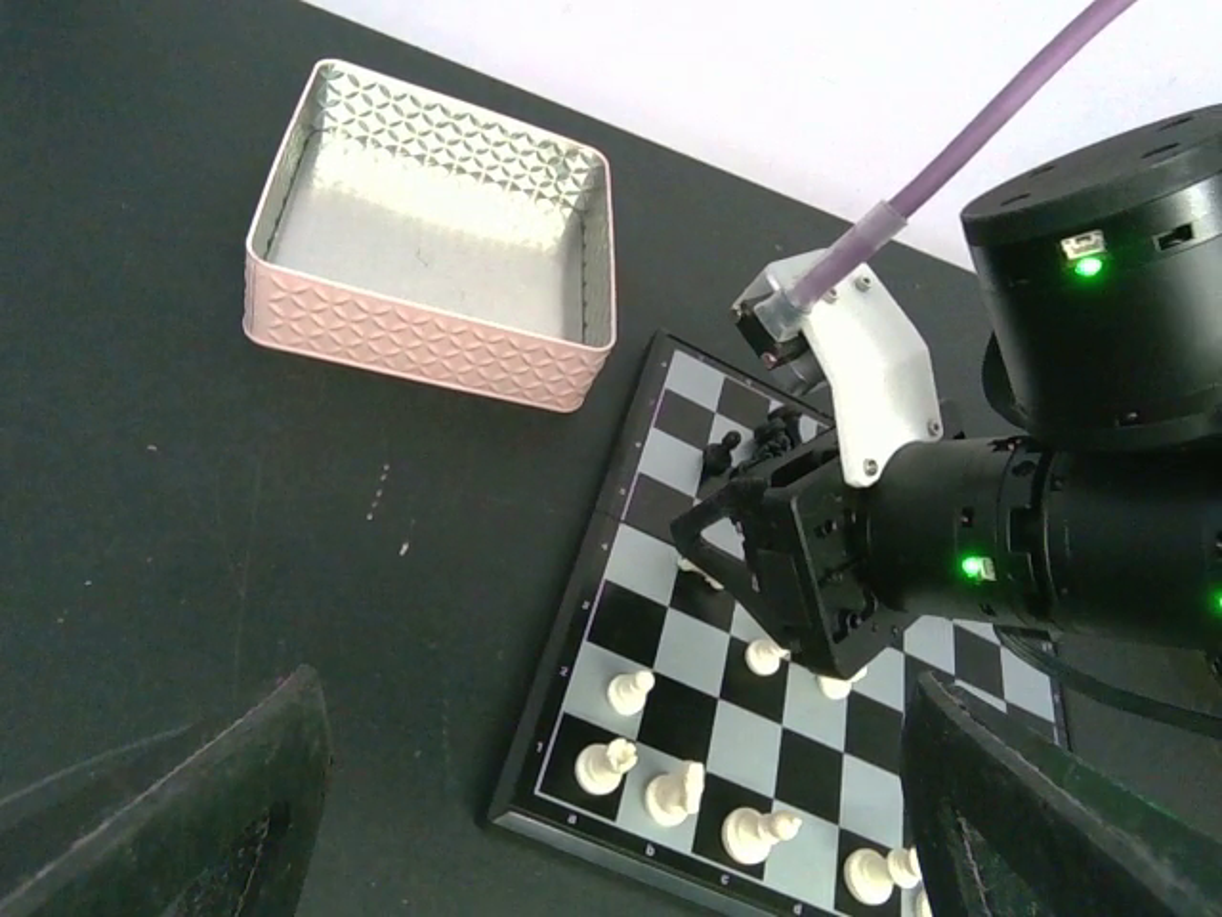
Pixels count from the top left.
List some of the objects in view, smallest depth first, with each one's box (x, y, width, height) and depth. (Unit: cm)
1. white chess piece: [645, 762, 60, 65], 27.5 cm
2. white chess piece: [575, 737, 63, 60], 27.6 cm
3. white chess piece: [722, 808, 80, 57], 28.2 cm
4. white chess piece: [844, 848, 51, 58], 29.2 cm
5. white chess piece: [607, 671, 48, 45], 29.6 cm
6. chessboard: [491, 334, 574, 583], 31.8 cm
7. pink basket: [244, 61, 371, 350], 42.2 cm

